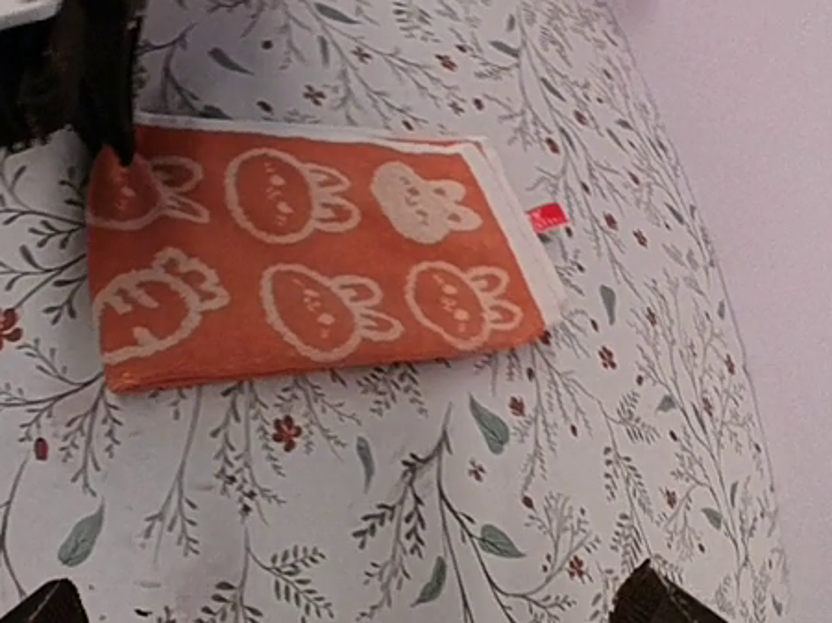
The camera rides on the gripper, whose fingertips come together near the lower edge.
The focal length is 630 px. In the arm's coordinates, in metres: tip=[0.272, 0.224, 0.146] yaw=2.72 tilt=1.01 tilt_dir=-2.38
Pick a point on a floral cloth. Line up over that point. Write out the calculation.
Floral cloth: at (367, 555)
Where the gripper would land: (150, 596)
Gap right in the image ≈ 0.091 m
Gap up in the image ≈ 0.019 m
Image right, in the arm's axes = (cos(yaw), sin(yaw)) = (cos(2.72), sin(2.72)) = (-0.912, 0.409)
Image up, in the arm's axes = (-sin(yaw), cos(yaw)) = (-0.409, -0.912)
Move = gap right * image right + gap up * image up = 0.091 * (-0.912, 0.409) + 0.019 * (-0.409, -0.912) = (-0.091, 0.020) m
Target = tip + move = (0.272, 0.224) + (-0.091, 0.020) = (0.181, 0.244) m
Length of the move = sqrt((-0.091)^2 + 0.020^2) = 0.093 m
Lined up to begin with (within 0.02 m)? 0.093 >= 0.02, so no
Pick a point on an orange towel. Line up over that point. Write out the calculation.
Orange towel: at (280, 250)
Where the gripper would land: (150, 596)
Gap right in the image ≈ 0.043 m
Gap up in the image ≈ 0.146 m
Image right, in the arm's axes = (cos(yaw), sin(yaw)) = (cos(2.72), sin(2.72)) = (-0.912, 0.409)
Image up, in the arm's axes = (-sin(yaw), cos(yaw)) = (-0.409, -0.912)
Move = gap right * image right + gap up * image up = 0.043 * (-0.912, 0.409) + 0.146 * (-0.409, -0.912) = (-0.099, -0.116) m
Target = tip + move = (0.272, 0.224) + (-0.099, -0.116) = (0.173, 0.108) m
Length of the move = sqrt((-0.099)^2 + (-0.116)^2) = 0.153 m
Lined up to begin with (within 0.02 m)? 0.153 >= 0.02, so no
